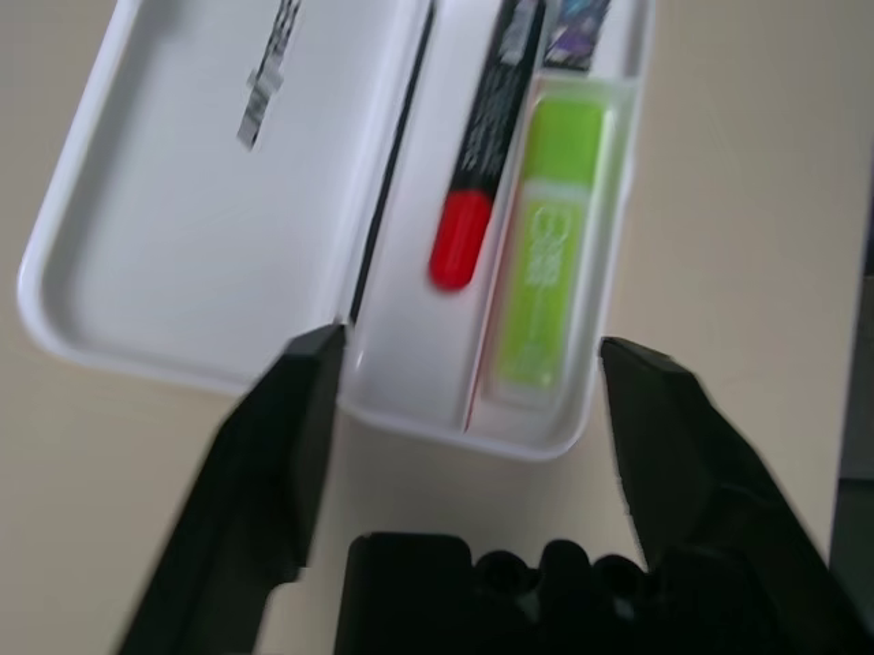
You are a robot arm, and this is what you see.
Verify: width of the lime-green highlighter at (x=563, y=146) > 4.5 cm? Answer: Nope.
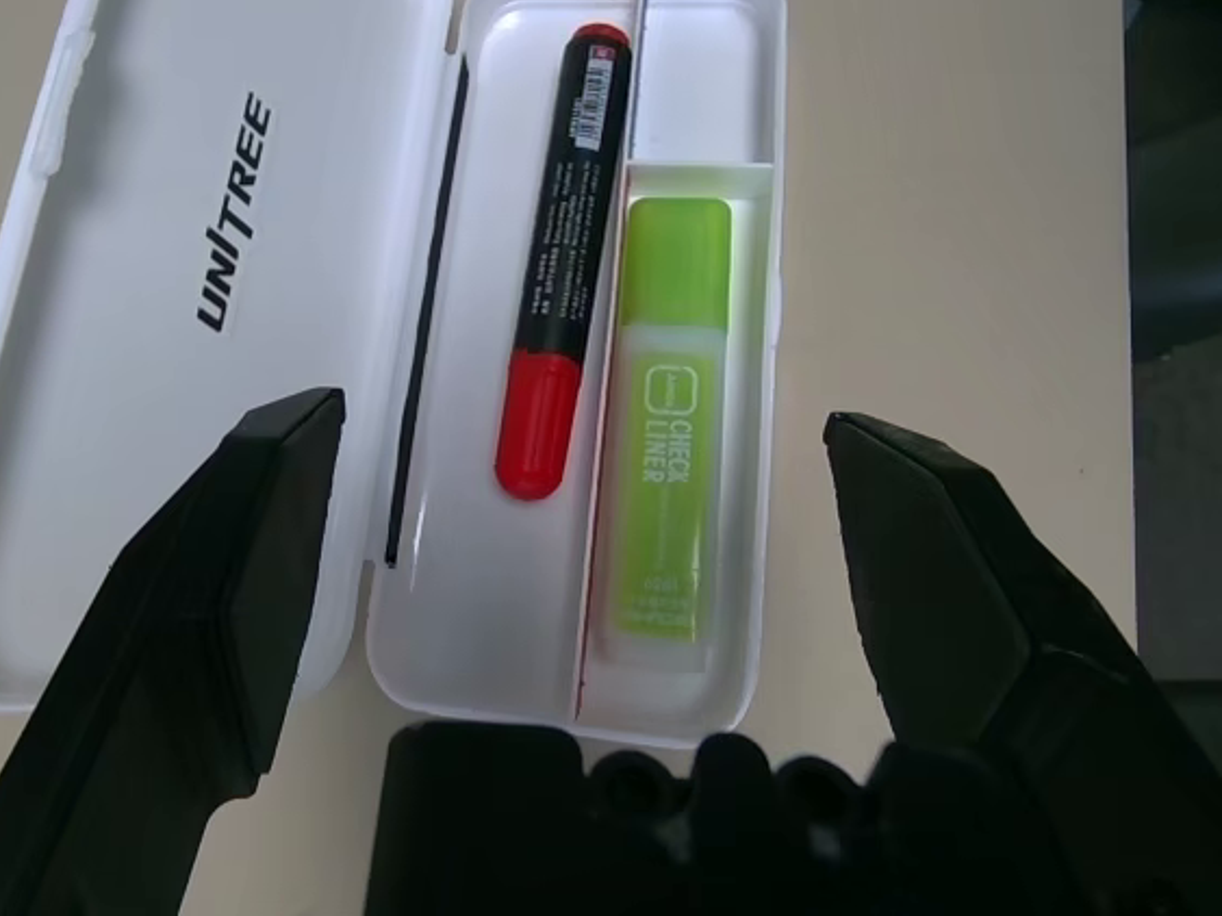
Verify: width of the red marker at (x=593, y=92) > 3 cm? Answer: Nope.
